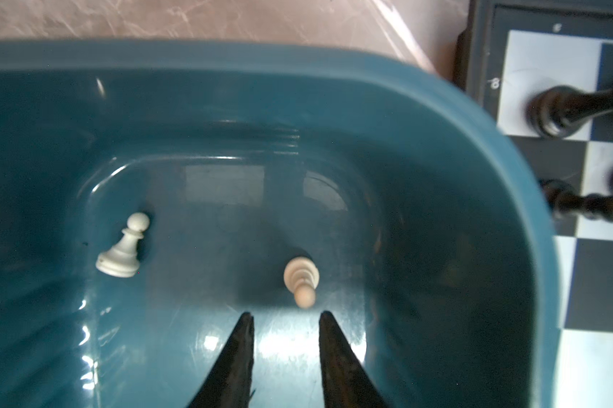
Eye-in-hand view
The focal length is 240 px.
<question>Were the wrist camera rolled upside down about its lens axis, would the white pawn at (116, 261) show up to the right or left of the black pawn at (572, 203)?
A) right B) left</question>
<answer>A) right</answer>
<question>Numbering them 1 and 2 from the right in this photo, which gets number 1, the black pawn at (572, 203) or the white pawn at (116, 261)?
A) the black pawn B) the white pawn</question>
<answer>A) the black pawn</answer>
